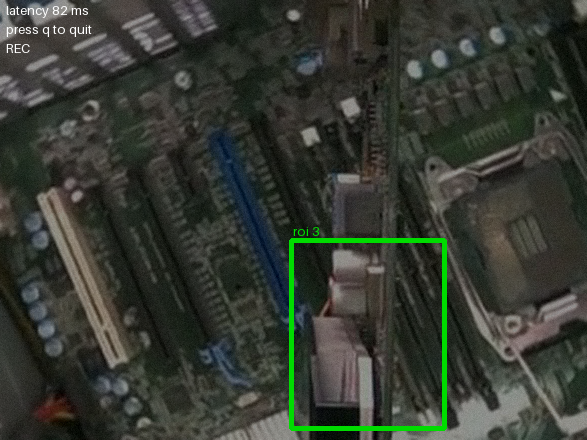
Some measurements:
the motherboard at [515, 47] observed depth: 14.5 in.
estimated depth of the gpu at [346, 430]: 5.3 in.
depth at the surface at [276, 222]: 14.6 in.
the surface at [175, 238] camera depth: 14.7 in.
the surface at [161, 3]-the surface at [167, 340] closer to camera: The surface at [161, 3].
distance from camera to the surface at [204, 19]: 13.2 in.
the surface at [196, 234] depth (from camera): 14.7 in.
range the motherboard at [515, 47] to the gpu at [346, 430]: 11.0 in.
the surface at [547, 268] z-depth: 14.5 in.
